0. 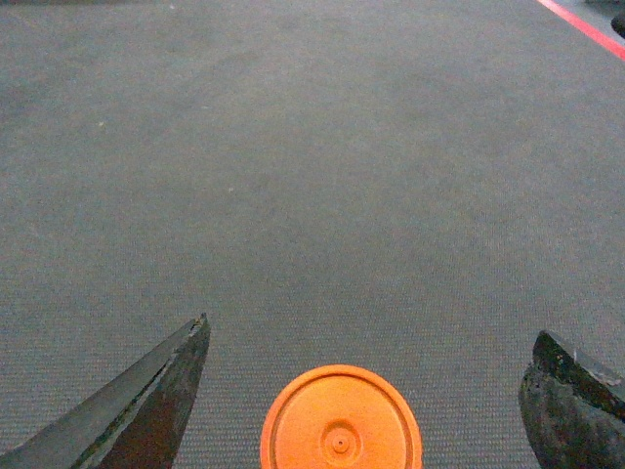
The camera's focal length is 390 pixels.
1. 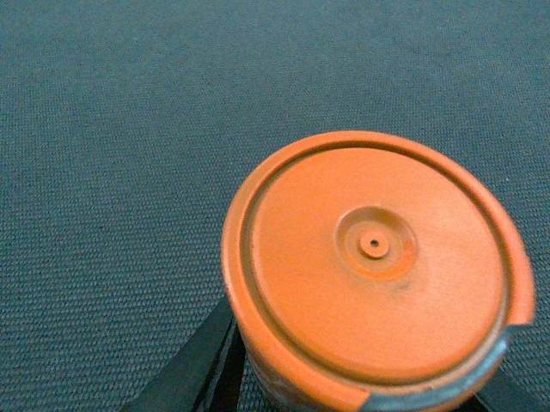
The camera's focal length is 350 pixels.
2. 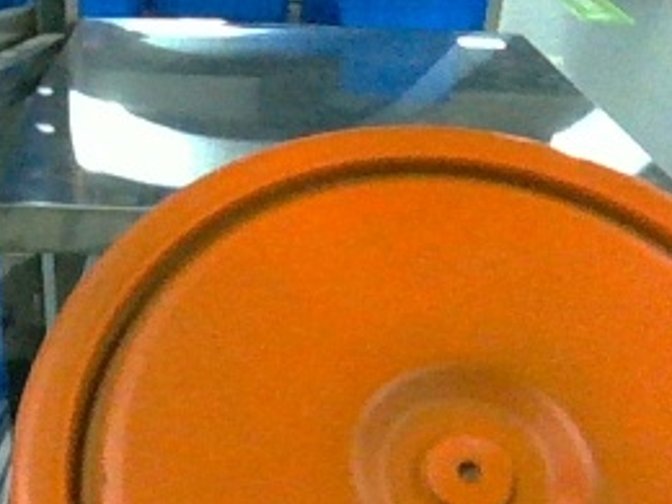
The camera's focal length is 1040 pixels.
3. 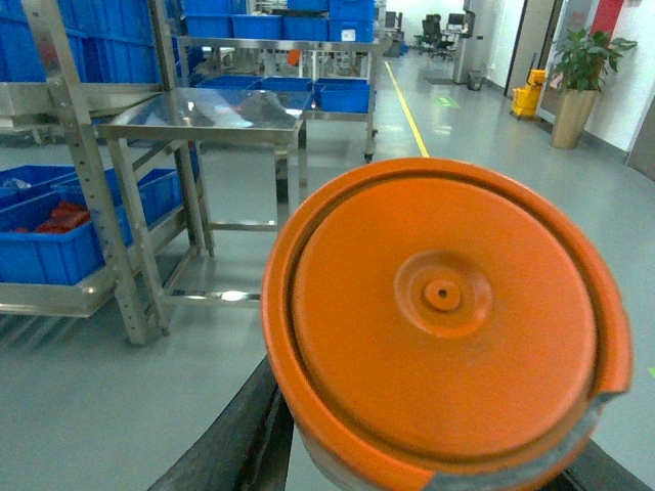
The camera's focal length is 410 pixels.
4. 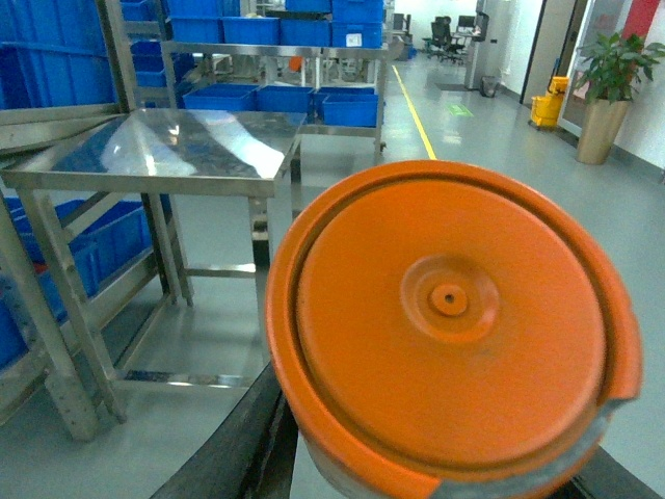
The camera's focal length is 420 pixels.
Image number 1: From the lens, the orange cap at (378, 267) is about 6.0 centimeters away.
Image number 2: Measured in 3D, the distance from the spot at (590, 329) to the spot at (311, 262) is 1.8 centimeters.
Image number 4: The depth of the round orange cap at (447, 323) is 6.5 centimeters.
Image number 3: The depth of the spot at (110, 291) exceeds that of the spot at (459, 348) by 123.4 centimeters.
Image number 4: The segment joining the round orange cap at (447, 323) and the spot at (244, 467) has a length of 3.8 centimeters.
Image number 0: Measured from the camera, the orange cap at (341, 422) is 10.1 centimeters away.
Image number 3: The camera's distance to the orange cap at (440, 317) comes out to 6.6 centimeters.
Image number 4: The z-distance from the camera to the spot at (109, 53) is 119.4 centimeters.
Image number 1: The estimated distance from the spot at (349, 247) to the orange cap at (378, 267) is 0.6 centimeters.
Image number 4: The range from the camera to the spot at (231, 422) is 7.2 centimeters.
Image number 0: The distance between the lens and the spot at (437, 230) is 29.0 centimeters.
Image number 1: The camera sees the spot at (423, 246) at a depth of 6.2 centimeters.
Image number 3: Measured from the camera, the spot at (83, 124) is 104.8 centimeters away.
